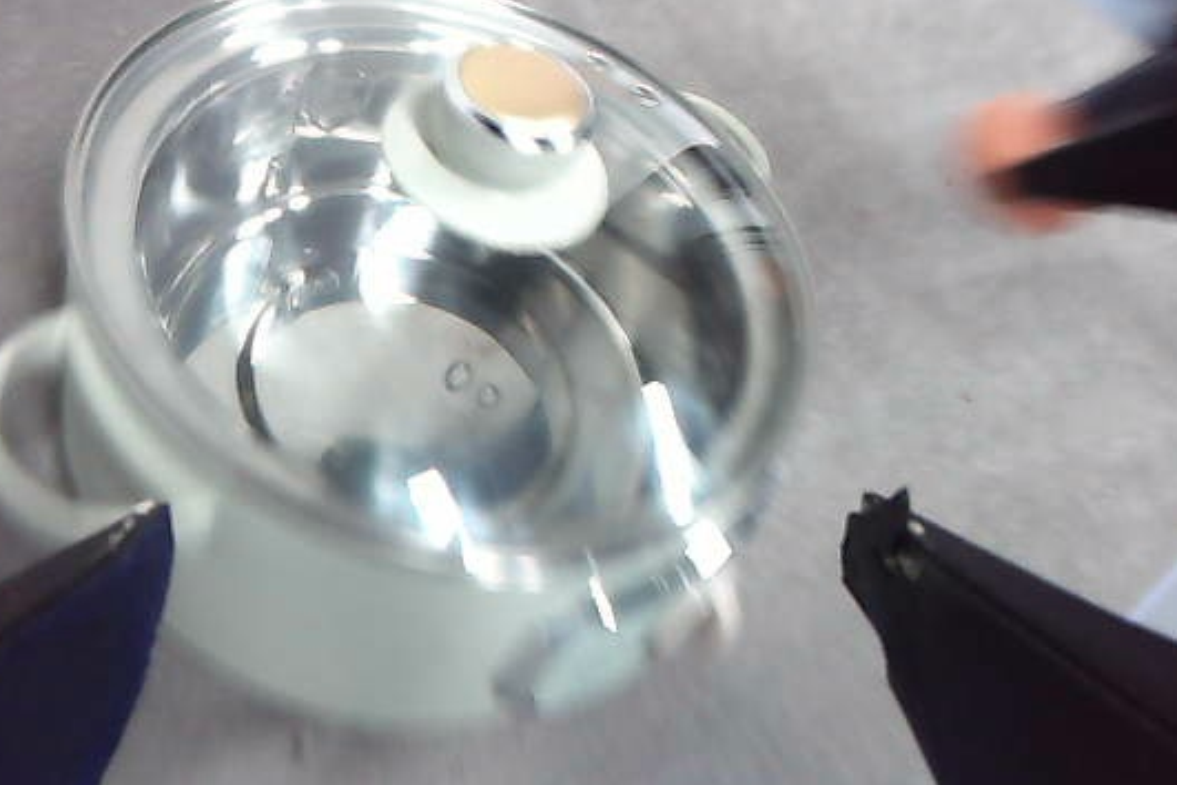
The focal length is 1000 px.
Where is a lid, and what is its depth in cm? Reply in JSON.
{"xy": [451, 289], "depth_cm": 44.2}
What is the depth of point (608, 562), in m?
0.27
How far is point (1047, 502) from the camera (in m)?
0.52
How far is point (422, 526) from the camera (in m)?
0.26
